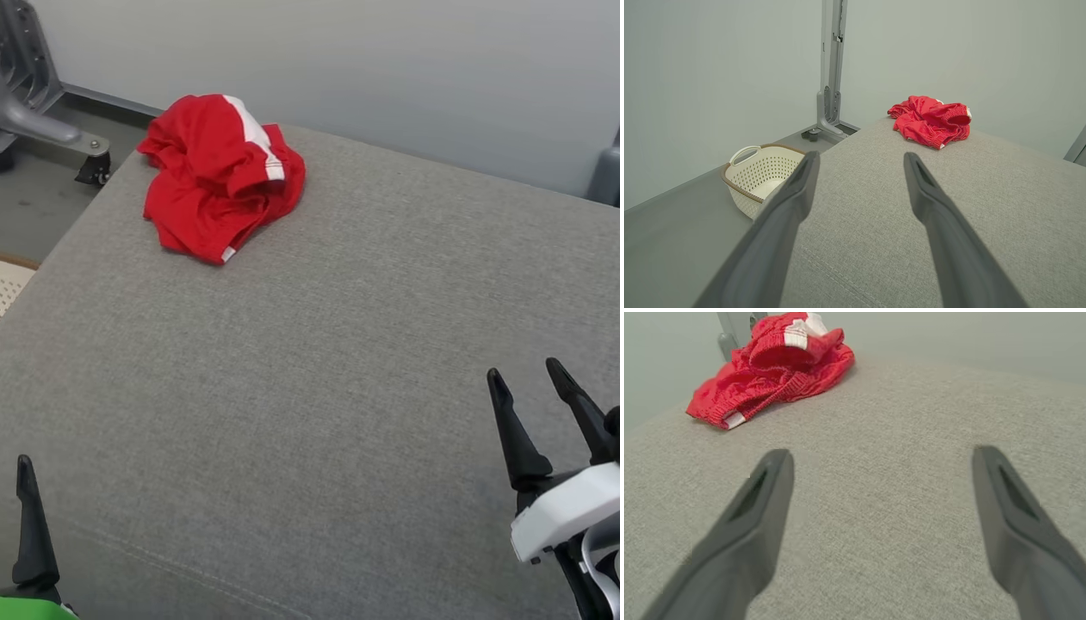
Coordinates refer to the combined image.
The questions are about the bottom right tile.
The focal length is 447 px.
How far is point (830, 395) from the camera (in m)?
0.446
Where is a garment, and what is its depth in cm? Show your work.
Pixel: (776, 367)
Endpoints: (693, 395), (843, 334)
Span in pixels = √((843 - 693)² + (395 - 334)²) = 162 px
Actual span ≈ 17.3 cm
Depth = focal length · actual span / span in pixels = 447 · 17.3 / 162 = 47.7 cm
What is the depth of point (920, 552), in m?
0.254
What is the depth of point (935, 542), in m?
0.258
